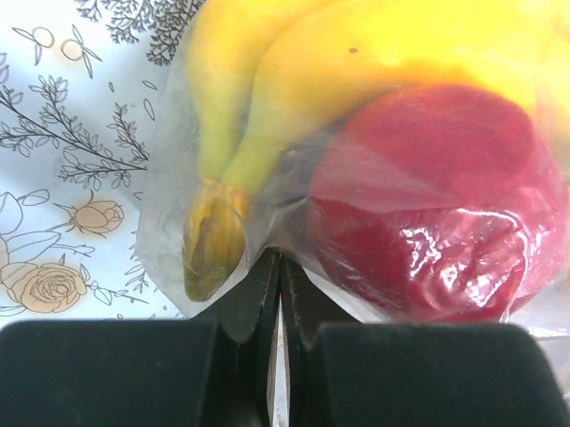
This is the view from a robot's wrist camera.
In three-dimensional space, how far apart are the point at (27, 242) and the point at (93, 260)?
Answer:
0.027 metres.
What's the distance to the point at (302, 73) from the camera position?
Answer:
0.132 metres.
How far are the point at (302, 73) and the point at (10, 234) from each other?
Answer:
0.131 metres.
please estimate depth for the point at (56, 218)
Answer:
0.152 metres.
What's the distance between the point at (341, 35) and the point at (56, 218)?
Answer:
0.134 metres.
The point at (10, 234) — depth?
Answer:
0.146 metres.
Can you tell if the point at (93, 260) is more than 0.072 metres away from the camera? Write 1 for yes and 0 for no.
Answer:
1
